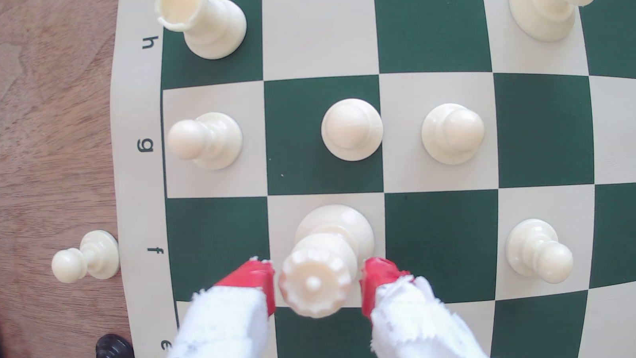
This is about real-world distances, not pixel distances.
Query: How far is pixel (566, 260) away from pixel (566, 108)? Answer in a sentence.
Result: The real-world distance between pixel (566, 260) and pixel (566, 108) is approximately 5 centimetres.
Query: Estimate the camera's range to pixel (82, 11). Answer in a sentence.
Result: The camera is separated from pixel (82, 11) by 17 centimetres.
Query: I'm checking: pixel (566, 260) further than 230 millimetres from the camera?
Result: no
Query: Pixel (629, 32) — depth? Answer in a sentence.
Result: The depth of pixel (629, 32) is 14 centimetres.
